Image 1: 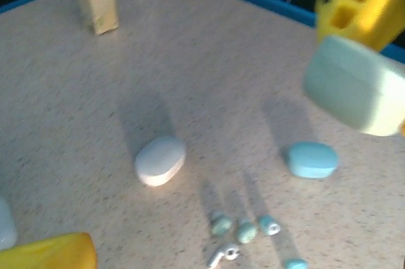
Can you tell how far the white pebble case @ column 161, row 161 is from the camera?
The depth is 34.3 centimetres.
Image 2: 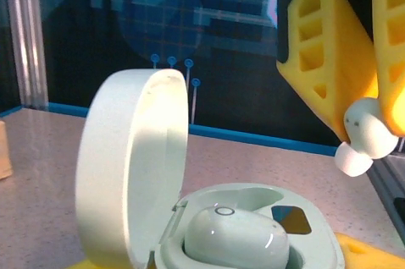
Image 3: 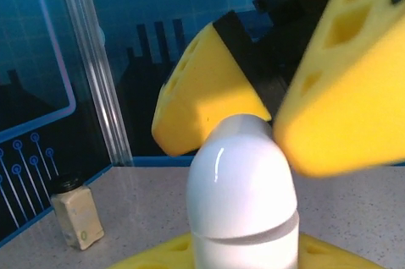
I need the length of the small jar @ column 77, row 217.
It's about 10.8 centimetres long.
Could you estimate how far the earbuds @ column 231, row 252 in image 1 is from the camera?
Somewhere near 30.6 centimetres.
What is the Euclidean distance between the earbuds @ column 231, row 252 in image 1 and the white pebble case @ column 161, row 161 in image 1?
I'd say 11.6 centimetres.
